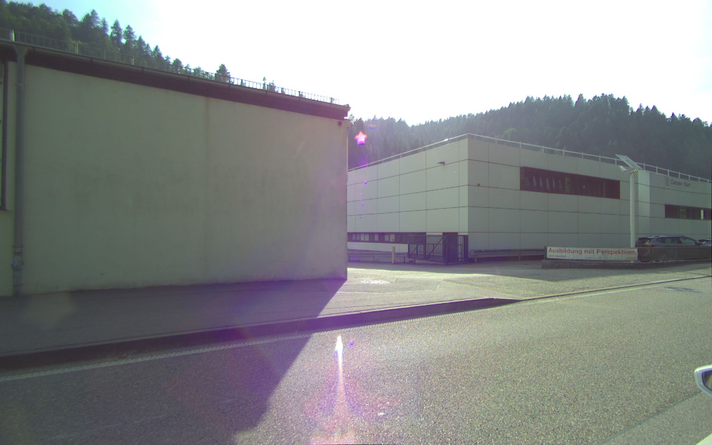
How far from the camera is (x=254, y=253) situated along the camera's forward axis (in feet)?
27.2

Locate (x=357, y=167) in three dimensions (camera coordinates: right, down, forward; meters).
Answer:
(-0.09, -4.82, 31.72)

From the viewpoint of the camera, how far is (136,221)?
23.5 ft

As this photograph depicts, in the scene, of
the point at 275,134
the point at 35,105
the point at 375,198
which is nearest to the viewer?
the point at 35,105

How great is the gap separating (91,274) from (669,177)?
45.7 m

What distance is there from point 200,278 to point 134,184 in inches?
86.6

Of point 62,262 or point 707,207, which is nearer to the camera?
point 62,262

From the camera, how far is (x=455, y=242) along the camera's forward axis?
72.2 feet

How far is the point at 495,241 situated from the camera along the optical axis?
22.7 m

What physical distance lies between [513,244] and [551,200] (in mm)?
4957

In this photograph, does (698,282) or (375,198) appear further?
(375,198)

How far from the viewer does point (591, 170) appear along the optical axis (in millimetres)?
27801

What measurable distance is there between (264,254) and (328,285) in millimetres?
1764

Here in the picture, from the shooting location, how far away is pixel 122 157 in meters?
7.03

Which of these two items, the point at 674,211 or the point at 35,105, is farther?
the point at 674,211

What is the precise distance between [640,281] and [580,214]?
62.0ft

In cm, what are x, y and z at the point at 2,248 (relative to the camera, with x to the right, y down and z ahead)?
(-607, 38, 621)

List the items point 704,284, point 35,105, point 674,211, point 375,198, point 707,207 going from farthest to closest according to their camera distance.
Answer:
point 707,207
point 674,211
point 375,198
point 704,284
point 35,105

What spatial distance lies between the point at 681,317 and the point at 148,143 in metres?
10.2

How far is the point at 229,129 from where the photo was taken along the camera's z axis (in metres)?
8.04

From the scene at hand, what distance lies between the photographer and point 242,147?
8.19 m

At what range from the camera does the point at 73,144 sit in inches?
261

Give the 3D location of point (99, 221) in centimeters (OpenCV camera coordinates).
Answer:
(-486, -7, 686)
